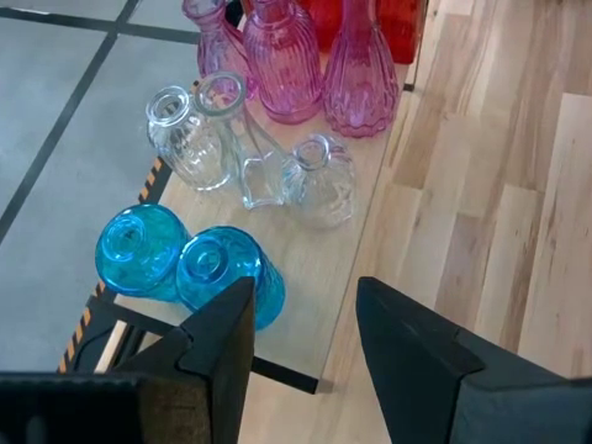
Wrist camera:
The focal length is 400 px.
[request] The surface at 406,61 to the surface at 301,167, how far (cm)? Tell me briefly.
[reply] Close to 17.9 cm.
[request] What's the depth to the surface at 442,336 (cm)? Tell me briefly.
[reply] Around 7.3 cm.
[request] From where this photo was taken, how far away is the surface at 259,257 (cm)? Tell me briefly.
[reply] 25.4 cm.
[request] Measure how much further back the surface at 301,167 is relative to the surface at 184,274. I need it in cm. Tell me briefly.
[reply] My estimate is 5.4 cm.
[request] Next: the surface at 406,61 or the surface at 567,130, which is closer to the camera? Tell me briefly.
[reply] The closer one is the surface at 406,61.
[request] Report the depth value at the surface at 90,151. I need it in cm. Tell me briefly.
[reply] Estimated at 171.2 cm.
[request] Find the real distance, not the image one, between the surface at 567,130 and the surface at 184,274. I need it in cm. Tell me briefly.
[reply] roughly 49.8 cm
